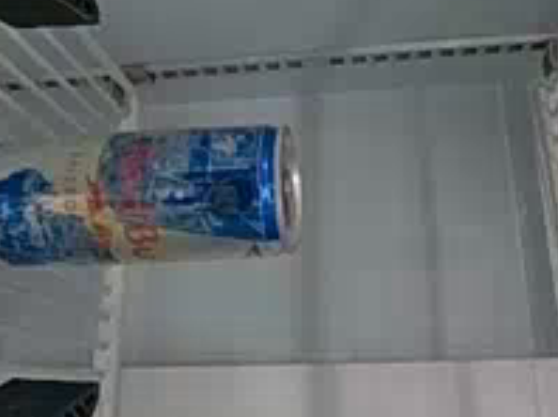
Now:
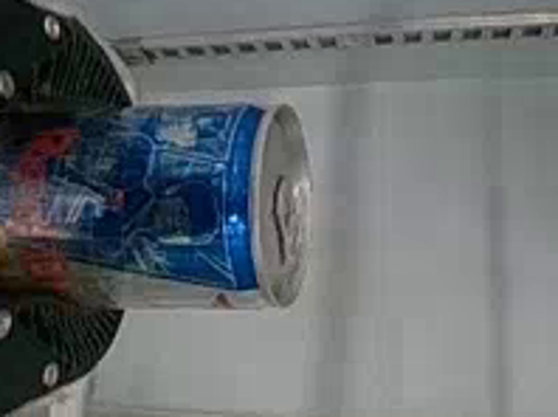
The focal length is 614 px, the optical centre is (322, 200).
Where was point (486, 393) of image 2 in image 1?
[424, 320]
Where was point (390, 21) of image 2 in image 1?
[342, 47]
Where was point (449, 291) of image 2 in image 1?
[394, 248]
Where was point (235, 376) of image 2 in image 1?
[234, 323]
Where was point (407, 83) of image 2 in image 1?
[355, 92]
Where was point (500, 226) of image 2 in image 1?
[430, 198]
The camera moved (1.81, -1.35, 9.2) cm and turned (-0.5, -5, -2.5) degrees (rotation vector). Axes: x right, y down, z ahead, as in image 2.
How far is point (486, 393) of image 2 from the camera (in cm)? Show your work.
Match in image 1: (424, 320)
Lens distortion: small
Without the rotation = (424, 320) rotated by (0.5, 5, 2.5) degrees = (474, 322)
Shift in y = 322 - 393 = -71 px
Pixels from centre = 322 - 200 = 122 px
Depth = (focal length * move down - pixels from centre * move ahead) / shift = (614 * (-1.35) - 122 * 9.2) / (-71) = (-828.9 - 1122.4) / (-71) = -1951.3 / (-71) = 27.5 cm
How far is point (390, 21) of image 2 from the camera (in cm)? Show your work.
Match in image 1: (342, 47)
Lens distortion: small
Without the rotation = (342, 47) rotated by (0.5, 5, 2.5) degrees = (403, 42)
Shift in y = 42 - 21 = 21 px
Pixels from centre = 42 - 200 = -158 px
Depth = (focal length * move down - pixels from centre * move ahead) / shift = (614 * (-1.35) - (-158) * 9.2) / 21 = (-828.9 - (-1453.6)) / 21 = 624.7 / 21 = 29.7 cm
